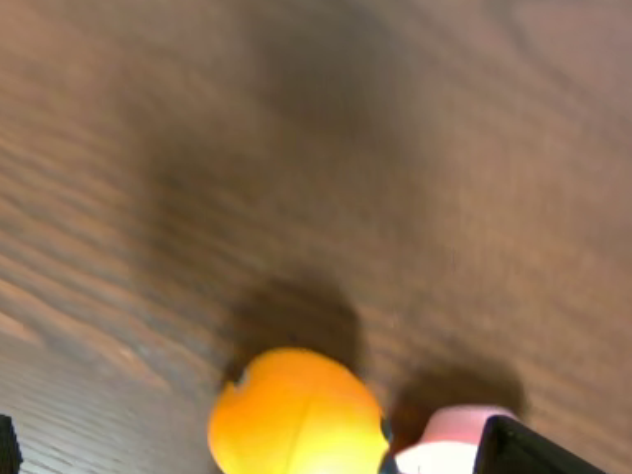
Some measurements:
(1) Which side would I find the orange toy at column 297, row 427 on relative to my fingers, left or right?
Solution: Going by the photo, right.
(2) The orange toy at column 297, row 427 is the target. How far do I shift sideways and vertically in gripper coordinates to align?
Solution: Move 0.8 in right and 2.5 in down.
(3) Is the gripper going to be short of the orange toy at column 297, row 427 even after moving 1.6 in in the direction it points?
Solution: yes
